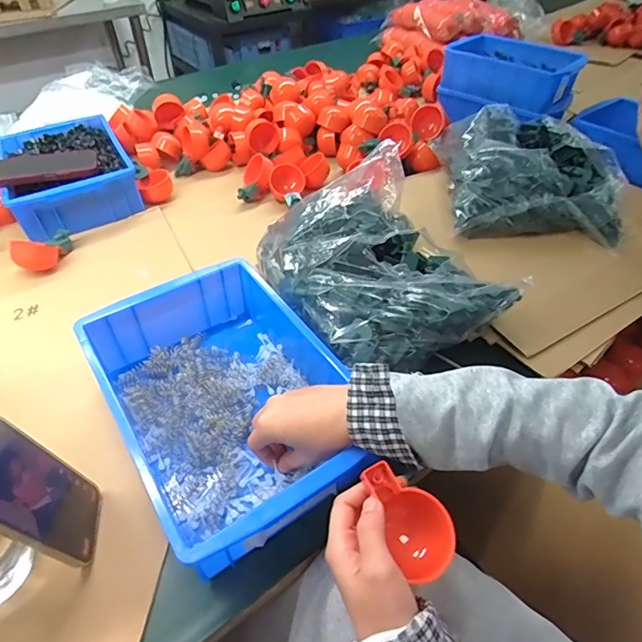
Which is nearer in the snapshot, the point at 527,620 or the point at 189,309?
the point at 527,620

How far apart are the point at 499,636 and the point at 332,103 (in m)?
0.932

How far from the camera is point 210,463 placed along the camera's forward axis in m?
0.451

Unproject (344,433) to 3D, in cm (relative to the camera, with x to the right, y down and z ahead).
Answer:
(1.9, 9.3, 37.7)

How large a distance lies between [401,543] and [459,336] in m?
0.249

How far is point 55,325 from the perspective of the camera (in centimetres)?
62.9

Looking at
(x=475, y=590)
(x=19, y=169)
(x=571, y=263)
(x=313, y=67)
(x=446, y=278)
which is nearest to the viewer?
(x=475, y=590)

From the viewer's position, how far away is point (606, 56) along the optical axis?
176.7 cm

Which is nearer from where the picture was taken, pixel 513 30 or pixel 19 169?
pixel 19 169

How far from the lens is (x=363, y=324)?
1.589 ft

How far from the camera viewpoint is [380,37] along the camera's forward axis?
1464 millimetres

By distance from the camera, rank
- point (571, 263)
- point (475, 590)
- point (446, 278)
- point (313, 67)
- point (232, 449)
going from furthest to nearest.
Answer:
point (313, 67)
point (571, 263)
point (446, 278)
point (232, 449)
point (475, 590)

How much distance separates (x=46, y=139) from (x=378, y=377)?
894 mm

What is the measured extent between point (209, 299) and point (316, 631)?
366mm

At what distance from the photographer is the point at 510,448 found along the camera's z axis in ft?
1.188

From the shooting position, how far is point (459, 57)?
99.5cm

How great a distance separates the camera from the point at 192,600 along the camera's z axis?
38.1 centimetres

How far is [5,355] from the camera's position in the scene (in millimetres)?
580

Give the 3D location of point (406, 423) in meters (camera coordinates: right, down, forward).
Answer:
(0.069, 0.083, 0.371)

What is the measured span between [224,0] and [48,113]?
1322mm

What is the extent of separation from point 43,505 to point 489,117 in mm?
847

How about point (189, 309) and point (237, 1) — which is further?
point (237, 1)

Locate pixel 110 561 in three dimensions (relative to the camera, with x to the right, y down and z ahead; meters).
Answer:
(-0.184, 0.210, 0.395)
